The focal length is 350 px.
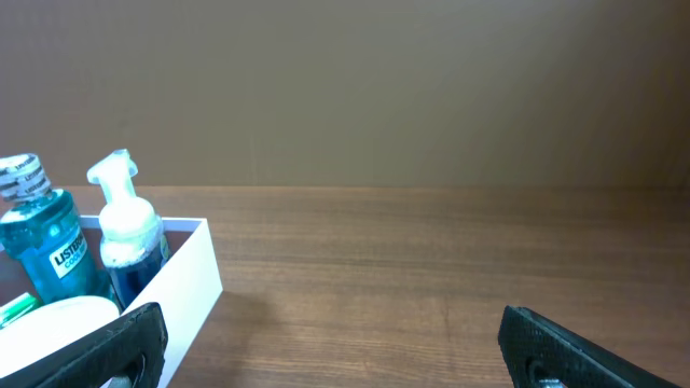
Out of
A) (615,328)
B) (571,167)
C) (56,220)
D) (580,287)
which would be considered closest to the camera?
(56,220)

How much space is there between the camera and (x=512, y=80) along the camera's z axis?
541 millimetres

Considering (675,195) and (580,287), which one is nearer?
(580,287)

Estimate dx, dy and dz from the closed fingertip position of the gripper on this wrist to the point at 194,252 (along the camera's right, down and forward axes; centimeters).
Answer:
(-13.7, 2.1, 23.1)

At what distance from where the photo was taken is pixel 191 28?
54.0 centimetres

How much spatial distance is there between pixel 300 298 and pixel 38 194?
0.253 m

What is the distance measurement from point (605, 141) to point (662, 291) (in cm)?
29.2

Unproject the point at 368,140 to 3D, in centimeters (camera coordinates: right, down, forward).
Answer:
(4.5, -8.9, 60.1)

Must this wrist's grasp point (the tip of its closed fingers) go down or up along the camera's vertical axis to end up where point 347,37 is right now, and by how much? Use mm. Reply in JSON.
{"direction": "up", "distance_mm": 272}

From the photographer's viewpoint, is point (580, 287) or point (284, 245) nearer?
point (580, 287)

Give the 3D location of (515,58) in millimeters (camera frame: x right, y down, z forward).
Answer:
(264, -203, 527)

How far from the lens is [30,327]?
9.52 inches

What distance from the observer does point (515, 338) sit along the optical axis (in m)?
0.089

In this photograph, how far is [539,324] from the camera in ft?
0.262

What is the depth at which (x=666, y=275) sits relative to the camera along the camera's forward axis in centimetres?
39.4

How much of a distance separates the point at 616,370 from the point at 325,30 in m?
0.549

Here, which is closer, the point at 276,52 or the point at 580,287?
the point at 580,287

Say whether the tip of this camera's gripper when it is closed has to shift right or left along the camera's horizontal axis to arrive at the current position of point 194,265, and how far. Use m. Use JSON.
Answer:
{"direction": "left", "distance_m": 0.138}

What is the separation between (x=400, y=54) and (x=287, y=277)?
0.370 metres

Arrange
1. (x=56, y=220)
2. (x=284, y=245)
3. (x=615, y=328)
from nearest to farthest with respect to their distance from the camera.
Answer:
(x=56, y=220)
(x=615, y=328)
(x=284, y=245)

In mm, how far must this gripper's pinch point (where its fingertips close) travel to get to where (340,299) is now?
293

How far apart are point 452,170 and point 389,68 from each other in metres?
0.208

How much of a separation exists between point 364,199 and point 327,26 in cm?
27.8

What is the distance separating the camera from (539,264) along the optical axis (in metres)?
0.419

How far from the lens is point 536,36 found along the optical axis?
51.1 cm

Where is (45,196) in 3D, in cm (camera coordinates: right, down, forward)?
(-25.3, 0.3, 29.6)

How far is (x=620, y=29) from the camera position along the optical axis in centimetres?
49.9
